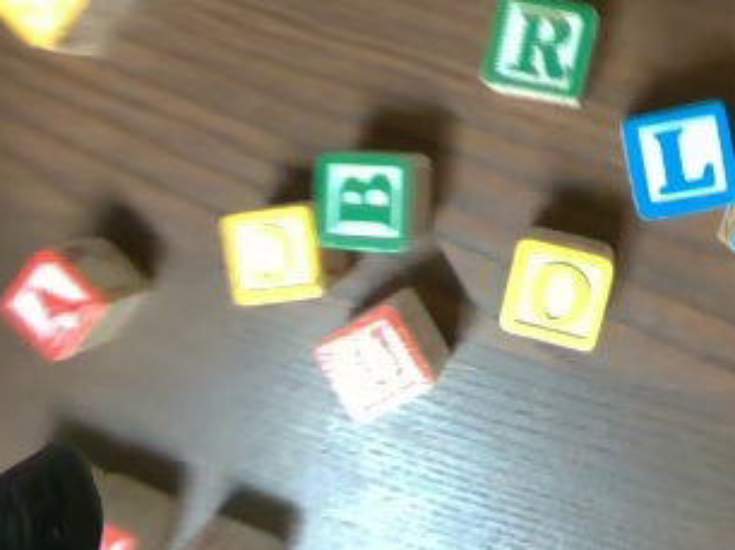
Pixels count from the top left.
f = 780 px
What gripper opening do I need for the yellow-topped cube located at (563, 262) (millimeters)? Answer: 30
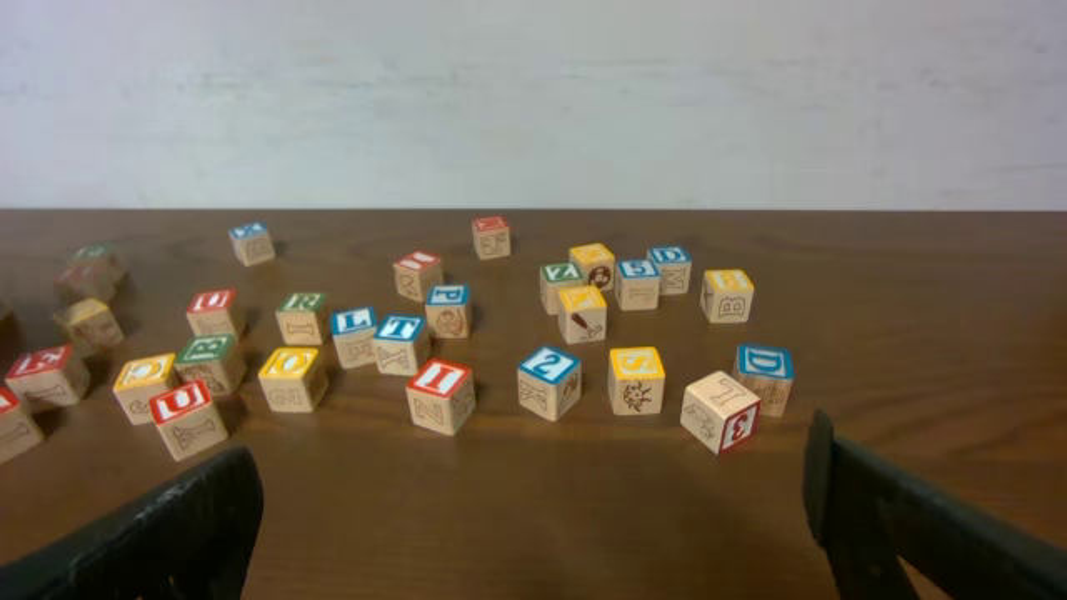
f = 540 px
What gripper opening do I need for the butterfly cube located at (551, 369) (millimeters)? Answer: 38
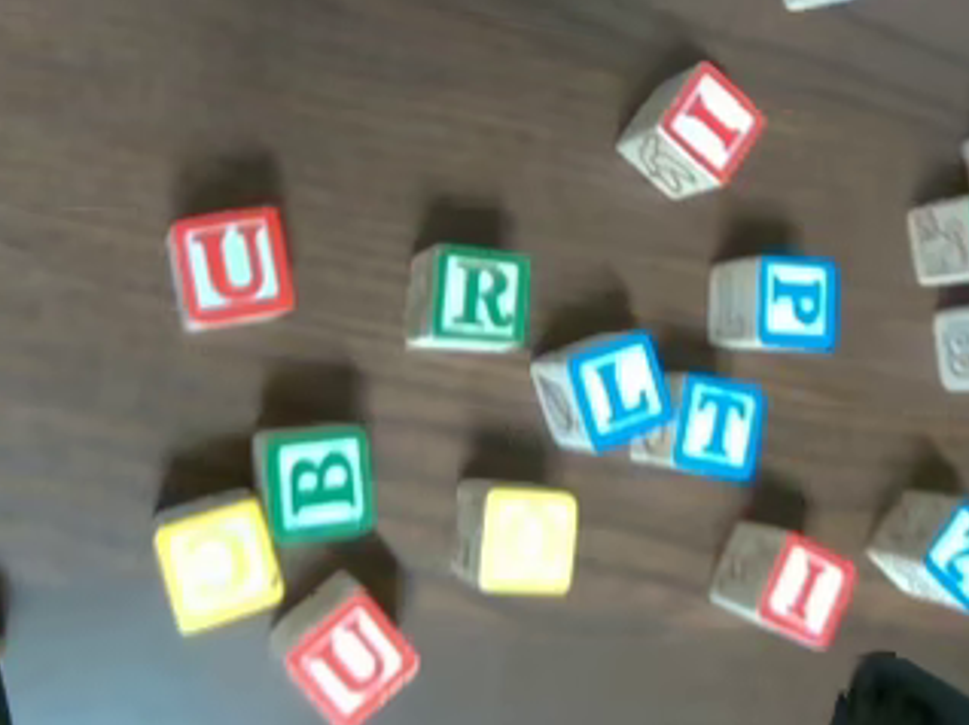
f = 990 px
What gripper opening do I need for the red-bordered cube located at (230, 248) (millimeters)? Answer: 31
